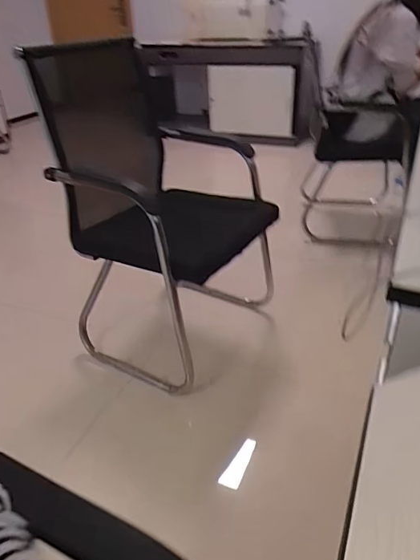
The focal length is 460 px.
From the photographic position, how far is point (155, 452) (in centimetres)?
176.6

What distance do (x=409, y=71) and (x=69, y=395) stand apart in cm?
194.6

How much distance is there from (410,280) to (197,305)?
4.817ft

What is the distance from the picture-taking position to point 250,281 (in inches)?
71.77

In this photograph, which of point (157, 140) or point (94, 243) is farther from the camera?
point (157, 140)

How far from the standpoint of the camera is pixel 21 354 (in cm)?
186.7

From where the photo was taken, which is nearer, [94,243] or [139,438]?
[94,243]

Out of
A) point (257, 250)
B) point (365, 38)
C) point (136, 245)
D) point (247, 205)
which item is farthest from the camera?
point (365, 38)

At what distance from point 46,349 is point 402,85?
1.914 meters

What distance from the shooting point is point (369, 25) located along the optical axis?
2.058m

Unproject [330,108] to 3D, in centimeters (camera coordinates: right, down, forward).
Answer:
(56.5, -80.2, 212.9)

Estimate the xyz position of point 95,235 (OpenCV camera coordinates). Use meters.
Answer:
(-0.344, -0.134, 1.374)

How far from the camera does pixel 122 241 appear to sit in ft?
4.462

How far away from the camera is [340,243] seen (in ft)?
7.872

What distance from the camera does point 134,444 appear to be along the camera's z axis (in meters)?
1.780

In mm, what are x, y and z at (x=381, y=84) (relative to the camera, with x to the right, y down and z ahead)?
(765, -873, 2029)

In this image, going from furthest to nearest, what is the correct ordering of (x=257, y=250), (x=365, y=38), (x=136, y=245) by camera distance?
(x=365, y=38), (x=257, y=250), (x=136, y=245)

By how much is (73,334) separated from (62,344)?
2.52 inches

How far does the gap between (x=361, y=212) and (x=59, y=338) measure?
1.857 m

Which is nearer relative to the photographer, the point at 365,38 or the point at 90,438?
the point at 90,438

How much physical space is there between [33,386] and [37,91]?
1.144 meters

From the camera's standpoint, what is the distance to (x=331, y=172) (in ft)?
7.638

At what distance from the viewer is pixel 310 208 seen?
109.57 inches
